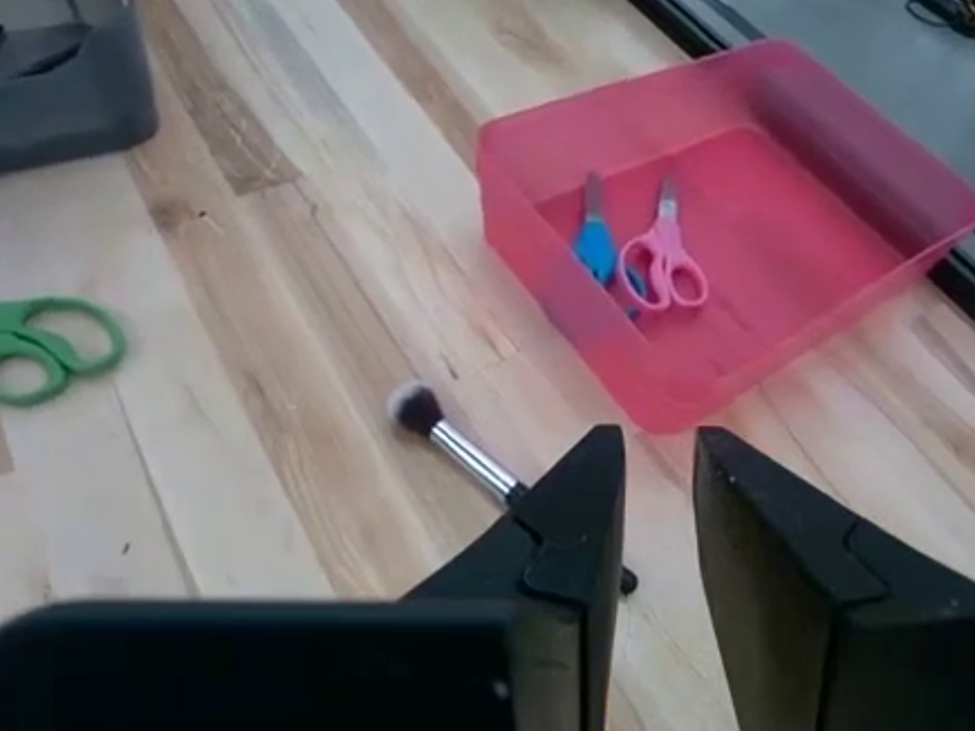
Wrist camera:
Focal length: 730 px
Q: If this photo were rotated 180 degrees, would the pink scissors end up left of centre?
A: yes
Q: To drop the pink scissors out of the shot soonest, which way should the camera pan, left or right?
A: left
